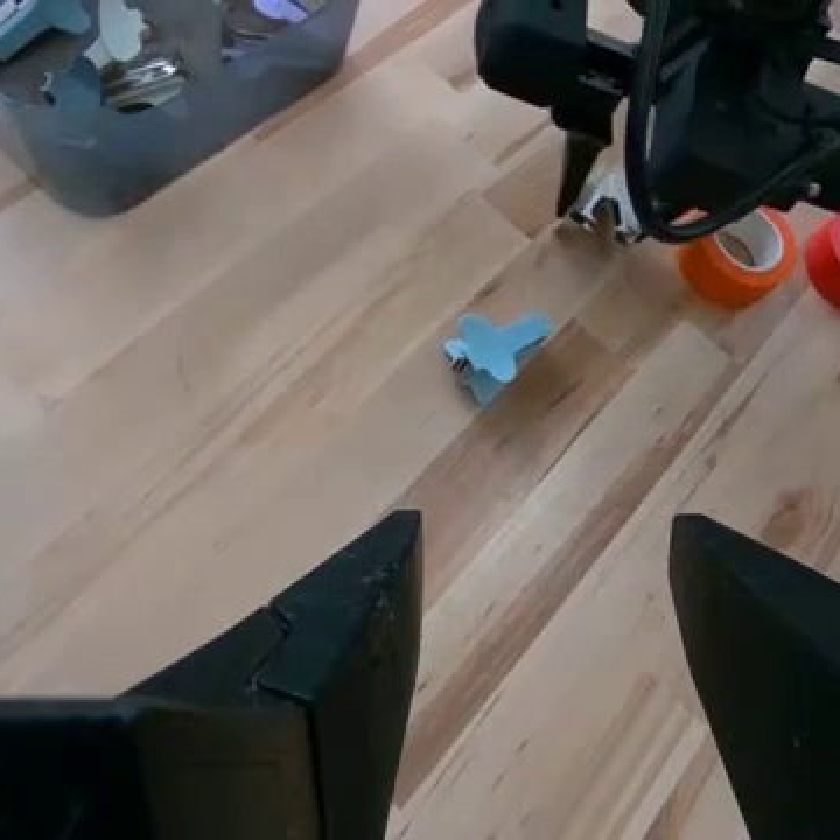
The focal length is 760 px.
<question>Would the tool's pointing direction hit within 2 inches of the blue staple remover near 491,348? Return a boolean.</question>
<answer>true</answer>
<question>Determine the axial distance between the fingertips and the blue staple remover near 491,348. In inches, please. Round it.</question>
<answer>10 inches</answer>
